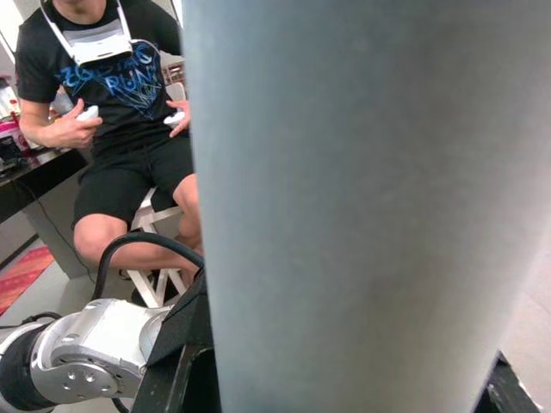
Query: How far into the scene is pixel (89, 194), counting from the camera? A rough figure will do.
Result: 41 in.
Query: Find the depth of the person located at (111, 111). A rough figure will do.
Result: 42 in.
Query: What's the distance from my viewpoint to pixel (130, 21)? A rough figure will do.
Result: 40 in.
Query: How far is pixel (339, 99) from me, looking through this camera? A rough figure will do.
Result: 2 in.
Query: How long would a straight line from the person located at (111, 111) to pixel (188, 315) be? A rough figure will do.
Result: 45 in.
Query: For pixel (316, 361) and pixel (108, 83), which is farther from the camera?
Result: Pixel (108, 83).
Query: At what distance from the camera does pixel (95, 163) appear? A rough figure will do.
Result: 44 in.
